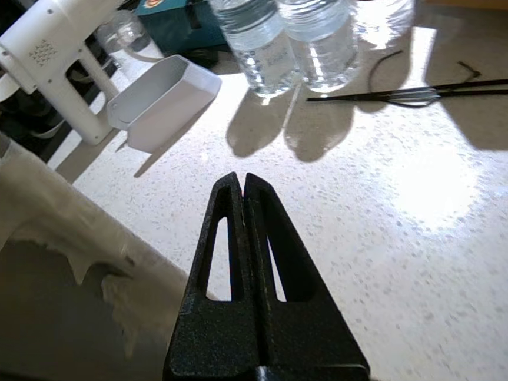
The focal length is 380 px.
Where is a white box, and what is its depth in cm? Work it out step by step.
Location: (161, 99)
Opposite edges: (126, 132), (200, 66)
Apparent span = √((200 - 126)² + (132 - 66)²) = 99 px
Actual span ≈ 14.4 cm
Depth = focal length × actual span / apparent span = 380 × 14.4 / 99 = 55.3 cm
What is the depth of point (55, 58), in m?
0.551
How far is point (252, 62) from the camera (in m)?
0.462
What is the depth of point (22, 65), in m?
0.524
